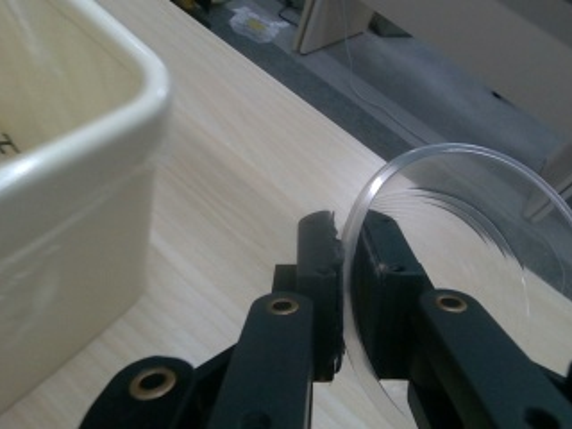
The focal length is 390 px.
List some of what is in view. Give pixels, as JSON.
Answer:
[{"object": "clear disc", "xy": [481, 260]}]

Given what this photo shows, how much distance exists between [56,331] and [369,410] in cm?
17.6

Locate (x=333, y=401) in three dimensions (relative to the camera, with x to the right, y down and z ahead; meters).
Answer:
(0.029, 0.112, 0.232)

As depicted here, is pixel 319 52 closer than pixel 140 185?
No

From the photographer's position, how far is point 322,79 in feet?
5.202

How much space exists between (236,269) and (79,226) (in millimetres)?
142

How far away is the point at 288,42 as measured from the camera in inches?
66.12

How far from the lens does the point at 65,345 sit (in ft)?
0.639

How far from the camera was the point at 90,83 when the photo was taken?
6.76 inches

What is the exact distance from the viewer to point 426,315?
0.068 meters

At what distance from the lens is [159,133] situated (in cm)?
13.8

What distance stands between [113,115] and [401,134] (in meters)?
1.511

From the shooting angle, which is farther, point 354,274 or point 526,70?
point 526,70

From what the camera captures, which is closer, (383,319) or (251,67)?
(383,319)

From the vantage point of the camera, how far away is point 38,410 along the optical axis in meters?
0.195

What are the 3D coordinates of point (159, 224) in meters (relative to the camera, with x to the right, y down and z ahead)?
(-0.086, 0.007, 0.272)

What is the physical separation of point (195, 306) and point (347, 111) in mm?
1375

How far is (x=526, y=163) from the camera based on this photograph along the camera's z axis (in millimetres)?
1653
